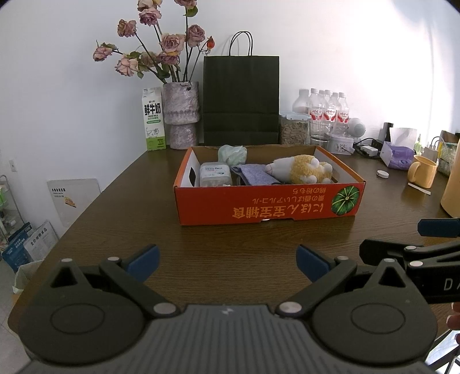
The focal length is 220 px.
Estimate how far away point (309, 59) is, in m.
0.671
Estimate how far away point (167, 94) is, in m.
0.659
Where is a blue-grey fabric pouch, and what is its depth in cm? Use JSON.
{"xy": [254, 174], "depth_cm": 41.4}
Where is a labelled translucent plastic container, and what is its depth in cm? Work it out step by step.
Position in the image: (216, 174)
Opposite edges: (200, 175), (230, 173)
Size in the image = √((230 - 200)² + (175 - 173)²) = 30 px
Real size ≈ 6.1 cm
Depth = focal length × real size / size in the image = 220 × 6.1 / 30 = 44.7 cm
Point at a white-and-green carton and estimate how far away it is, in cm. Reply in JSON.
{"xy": [154, 119], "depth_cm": 71.4}
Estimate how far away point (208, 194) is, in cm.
32.1
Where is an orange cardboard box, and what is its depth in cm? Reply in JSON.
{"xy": [267, 206], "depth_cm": 33.6}
